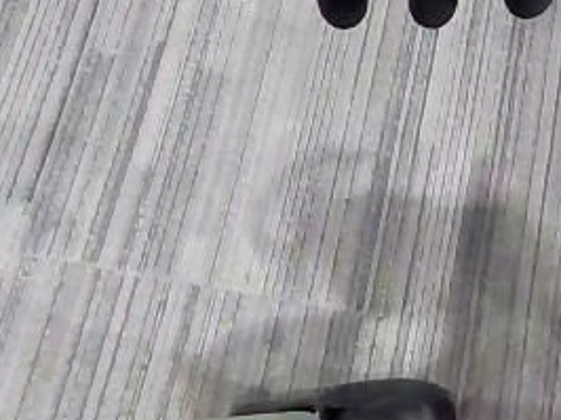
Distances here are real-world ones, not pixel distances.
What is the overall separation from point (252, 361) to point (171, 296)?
0.086 metres

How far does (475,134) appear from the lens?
0.581m

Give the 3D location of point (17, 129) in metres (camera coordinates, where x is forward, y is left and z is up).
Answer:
(0.619, 0.219, 0.070)

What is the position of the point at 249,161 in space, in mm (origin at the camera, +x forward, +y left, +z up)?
(595, 25, 43)

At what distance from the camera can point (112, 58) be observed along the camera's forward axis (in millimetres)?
625

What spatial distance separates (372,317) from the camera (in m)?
0.558

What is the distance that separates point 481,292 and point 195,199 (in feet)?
0.856

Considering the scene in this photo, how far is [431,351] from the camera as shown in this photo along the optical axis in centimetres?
54.8

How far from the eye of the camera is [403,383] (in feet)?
1.753

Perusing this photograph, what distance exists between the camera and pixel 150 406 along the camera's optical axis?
56.2 centimetres

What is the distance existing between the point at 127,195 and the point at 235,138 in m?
0.102

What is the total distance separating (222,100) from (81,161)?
12.9cm

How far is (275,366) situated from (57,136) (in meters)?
0.273

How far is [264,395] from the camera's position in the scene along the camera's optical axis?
555 mm

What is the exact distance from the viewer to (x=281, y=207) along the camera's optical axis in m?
0.584

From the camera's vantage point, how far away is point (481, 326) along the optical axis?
54.8 cm

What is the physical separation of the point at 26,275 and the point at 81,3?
0.247m

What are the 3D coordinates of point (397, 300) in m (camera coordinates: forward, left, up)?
(0.559, -0.101, -0.078)
